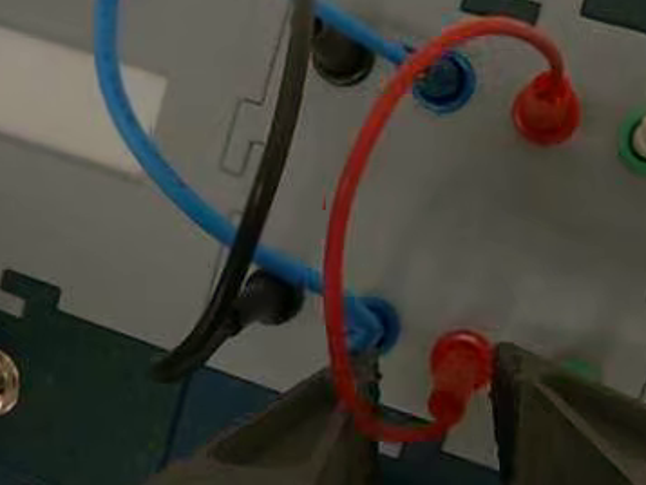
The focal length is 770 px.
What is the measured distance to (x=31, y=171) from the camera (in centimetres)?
19.4

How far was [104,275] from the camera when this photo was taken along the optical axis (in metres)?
0.190

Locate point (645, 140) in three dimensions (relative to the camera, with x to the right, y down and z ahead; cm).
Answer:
(6.5, -2.1, 15.0)

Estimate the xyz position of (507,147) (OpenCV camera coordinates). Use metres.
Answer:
(0.040, -0.020, 0.162)

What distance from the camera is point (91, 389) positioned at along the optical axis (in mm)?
193

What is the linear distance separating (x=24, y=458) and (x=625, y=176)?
0.524 ft

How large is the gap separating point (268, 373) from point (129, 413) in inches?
1.48

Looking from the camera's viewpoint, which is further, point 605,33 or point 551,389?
point 605,33

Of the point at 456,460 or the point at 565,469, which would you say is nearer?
the point at 565,469

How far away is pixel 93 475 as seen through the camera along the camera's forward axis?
19.4 cm

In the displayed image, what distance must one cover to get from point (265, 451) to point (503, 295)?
8.6 cm

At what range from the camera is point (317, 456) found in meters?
0.090

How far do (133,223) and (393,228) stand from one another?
6.3 centimetres

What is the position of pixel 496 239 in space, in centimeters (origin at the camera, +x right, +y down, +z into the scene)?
(3.8, -0.1, 16.4)

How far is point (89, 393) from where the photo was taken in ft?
0.634

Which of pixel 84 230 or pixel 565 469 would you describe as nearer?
pixel 565 469

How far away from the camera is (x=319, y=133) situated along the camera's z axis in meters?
0.174

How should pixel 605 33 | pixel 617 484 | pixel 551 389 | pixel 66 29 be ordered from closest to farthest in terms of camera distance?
pixel 617 484 < pixel 551 389 < pixel 605 33 < pixel 66 29

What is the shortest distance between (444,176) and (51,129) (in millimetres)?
96

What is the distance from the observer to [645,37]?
0.503 ft

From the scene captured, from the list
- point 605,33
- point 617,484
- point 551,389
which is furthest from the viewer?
point 605,33

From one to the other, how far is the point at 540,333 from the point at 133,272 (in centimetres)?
9.6

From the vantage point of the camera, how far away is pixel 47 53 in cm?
19.1
